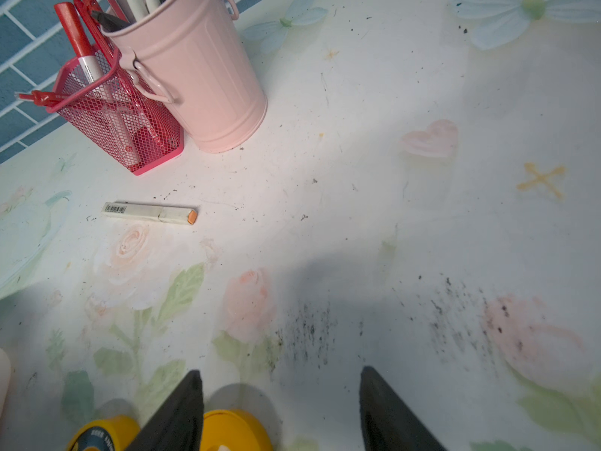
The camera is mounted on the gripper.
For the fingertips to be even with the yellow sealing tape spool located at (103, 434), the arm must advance 0.03 metres.
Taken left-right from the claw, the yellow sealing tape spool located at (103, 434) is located 0.11 metres left.
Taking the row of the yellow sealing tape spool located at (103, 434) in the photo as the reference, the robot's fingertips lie above it.
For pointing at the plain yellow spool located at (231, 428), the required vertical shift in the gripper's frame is down.
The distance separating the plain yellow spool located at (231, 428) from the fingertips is 0.08 metres.
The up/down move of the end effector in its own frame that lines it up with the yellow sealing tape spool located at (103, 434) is 0.10 metres down.
